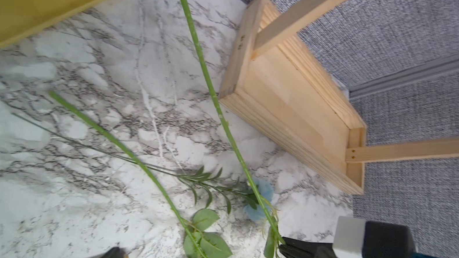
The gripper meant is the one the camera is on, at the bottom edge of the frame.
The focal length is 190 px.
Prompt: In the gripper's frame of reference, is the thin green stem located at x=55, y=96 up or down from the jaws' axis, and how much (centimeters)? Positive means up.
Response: 3.6

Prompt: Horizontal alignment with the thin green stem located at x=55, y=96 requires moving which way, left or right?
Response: left

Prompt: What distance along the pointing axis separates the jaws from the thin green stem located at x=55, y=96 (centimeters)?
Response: 15.8

